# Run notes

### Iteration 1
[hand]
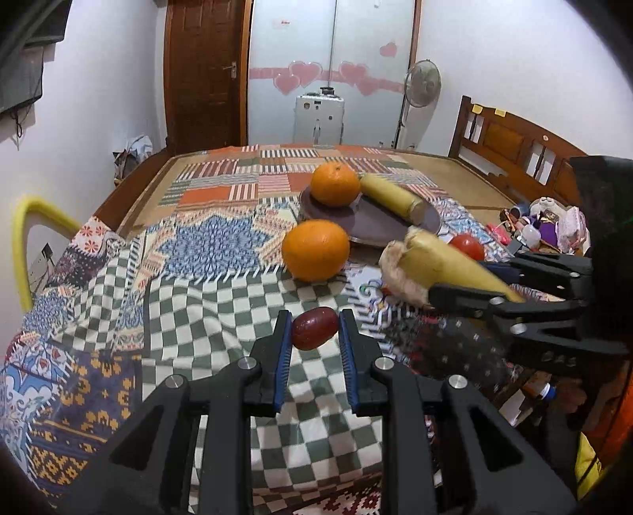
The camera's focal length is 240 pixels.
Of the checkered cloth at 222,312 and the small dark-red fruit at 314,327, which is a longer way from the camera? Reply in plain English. The checkered cloth lies farther out.
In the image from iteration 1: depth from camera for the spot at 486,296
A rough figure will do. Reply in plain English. The camera is 114 millimetres from the spot at 486,296.
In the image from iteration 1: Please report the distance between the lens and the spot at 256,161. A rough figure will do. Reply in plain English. The spot at 256,161 sits about 1025 millimetres away.

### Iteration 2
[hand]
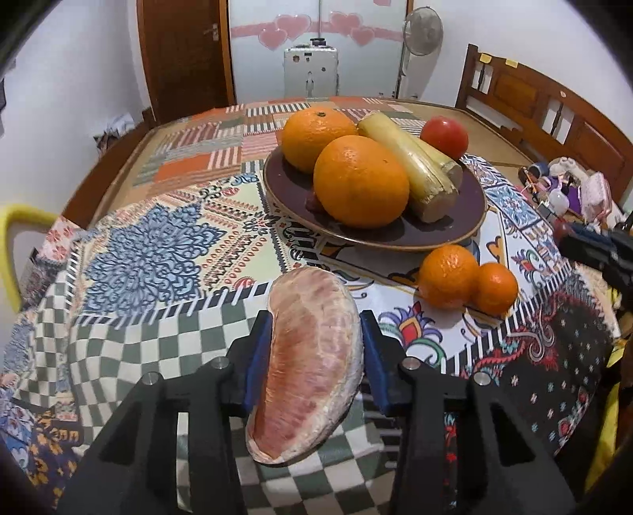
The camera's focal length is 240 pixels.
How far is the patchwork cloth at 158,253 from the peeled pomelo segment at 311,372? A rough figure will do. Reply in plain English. About 153 millimetres.
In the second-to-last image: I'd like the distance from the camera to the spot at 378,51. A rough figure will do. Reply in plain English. Estimated at 1554 millimetres.
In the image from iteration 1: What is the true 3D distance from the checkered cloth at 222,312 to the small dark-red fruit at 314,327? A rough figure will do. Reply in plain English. I'd say 118 millimetres.
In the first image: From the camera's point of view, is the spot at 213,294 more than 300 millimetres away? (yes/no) No.
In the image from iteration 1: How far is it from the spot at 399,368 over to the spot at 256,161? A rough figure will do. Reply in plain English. Approximately 1102 millimetres.
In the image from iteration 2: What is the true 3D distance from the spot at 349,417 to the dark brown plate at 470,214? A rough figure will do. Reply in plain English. Close to 163 millimetres.
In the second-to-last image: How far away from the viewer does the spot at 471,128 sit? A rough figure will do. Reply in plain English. Somewhere near 1281 millimetres.
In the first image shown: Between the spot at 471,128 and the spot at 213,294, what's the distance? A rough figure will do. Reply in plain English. It's about 1844 millimetres.
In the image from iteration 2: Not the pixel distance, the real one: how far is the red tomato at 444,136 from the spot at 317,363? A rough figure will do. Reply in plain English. They're about 215 millimetres apart.
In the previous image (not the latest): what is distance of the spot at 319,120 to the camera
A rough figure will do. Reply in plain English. 1593 millimetres, roughly.
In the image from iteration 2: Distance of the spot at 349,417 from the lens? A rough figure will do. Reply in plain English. Somewhere near 95 millimetres.
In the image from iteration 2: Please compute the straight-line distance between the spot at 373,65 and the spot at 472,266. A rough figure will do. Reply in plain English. Just about 2223 millimetres.
